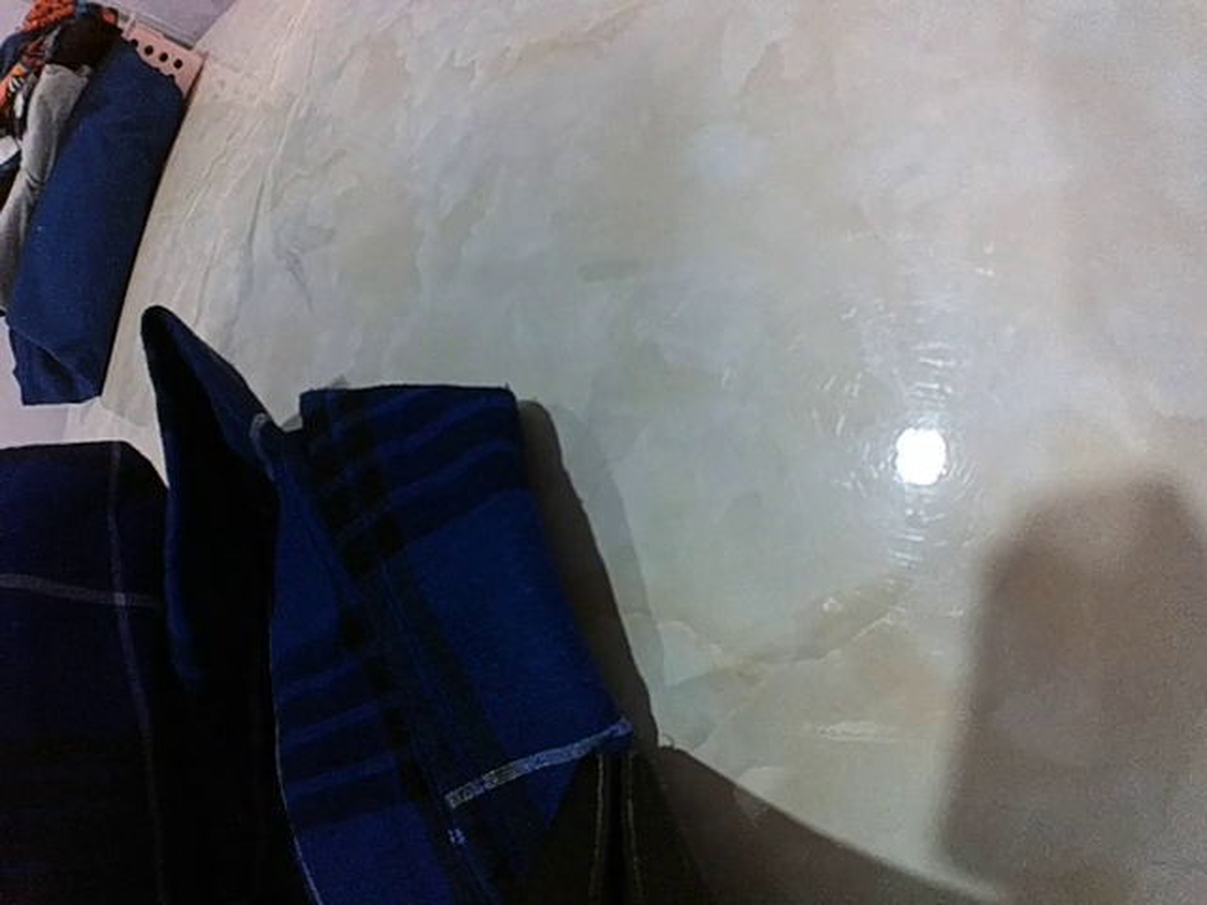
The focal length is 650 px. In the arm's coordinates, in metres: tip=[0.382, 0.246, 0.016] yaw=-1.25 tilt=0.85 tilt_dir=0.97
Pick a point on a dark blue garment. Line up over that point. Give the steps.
Dark blue garment: at (438, 698)
Where the gripper would land: (639, 770)
Error right in the picture: about -0.042 m
Error up in the picture: about 0.010 m
Picture right, in the arm's axes = (cos(yaw), sin(yaw)) = (cos(-1.25), sin(-1.25)) = (0.315, -0.949)
Picture up, in the arm's axes = (-sin(yaw), cos(yaw)) = (0.949, 0.315)
Move = error right * picture right + error up * picture up = -0.042 * (0.315, -0.949) + 0.010 * (0.949, 0.315) = (-0.004, 0.043) m
Target = tip + move = (0.382, 0.246) + (-0.004, 0.043) = (0.378, 0.289) m
Length of the move = sqrt((-0.004)^2 + 0.043^2) = 0.043 m
Lined up to begin with (within 0.02 m)? 0.043 >= 0.02, so no
